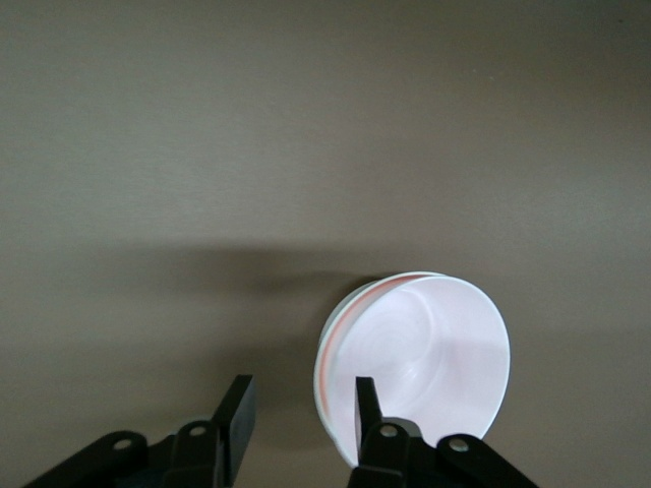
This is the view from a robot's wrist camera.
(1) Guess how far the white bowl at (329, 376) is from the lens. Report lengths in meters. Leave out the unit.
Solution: 0.225
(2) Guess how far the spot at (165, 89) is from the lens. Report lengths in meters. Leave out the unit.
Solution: 0.228
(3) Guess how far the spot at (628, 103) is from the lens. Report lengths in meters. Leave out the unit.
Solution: 0.307
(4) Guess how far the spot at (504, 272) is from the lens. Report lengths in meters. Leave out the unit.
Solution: 0.292
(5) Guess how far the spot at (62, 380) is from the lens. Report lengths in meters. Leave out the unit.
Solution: 0.228
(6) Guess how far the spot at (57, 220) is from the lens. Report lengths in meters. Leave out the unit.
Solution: 0.221
